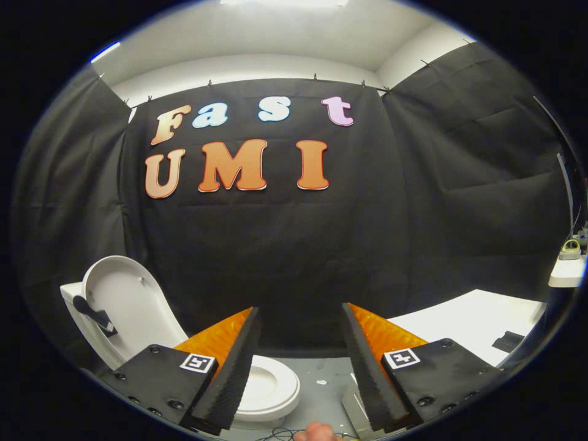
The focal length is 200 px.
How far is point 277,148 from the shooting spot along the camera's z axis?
113.3 centimetres

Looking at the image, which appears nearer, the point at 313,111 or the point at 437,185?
the point at 437,185

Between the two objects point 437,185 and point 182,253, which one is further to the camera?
point 182,253

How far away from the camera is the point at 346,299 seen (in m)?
1.098

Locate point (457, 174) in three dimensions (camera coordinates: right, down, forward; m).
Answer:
(0.836, -0.284, 0.751)

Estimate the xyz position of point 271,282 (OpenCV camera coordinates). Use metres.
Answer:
(-0.134, 0.405, 1.101)

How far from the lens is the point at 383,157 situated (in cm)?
110.9

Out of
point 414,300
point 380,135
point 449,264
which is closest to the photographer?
point 449,264

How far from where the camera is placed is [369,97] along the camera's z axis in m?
1.167

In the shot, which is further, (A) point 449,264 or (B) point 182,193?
(B) point 182,193

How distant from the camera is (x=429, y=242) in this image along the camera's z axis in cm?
93.0

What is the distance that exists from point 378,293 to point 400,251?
32.5 centimetres

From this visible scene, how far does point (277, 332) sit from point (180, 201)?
1137mm

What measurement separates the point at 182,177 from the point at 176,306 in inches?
39.57

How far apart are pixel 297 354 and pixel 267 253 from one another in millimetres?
855

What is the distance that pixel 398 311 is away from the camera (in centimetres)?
106.3

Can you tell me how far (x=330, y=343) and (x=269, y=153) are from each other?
146.8 cm

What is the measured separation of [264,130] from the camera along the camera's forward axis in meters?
1.141

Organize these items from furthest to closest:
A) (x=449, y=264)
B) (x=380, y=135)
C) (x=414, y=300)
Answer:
(x=380, y=135) > (x=414, y=300) > (x=449, y=264)

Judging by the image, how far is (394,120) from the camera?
1107 millimetres

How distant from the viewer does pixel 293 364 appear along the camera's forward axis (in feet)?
3.270

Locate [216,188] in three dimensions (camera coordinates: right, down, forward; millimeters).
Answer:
(-458, -217, 1115)

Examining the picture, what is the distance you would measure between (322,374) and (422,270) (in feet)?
3.117
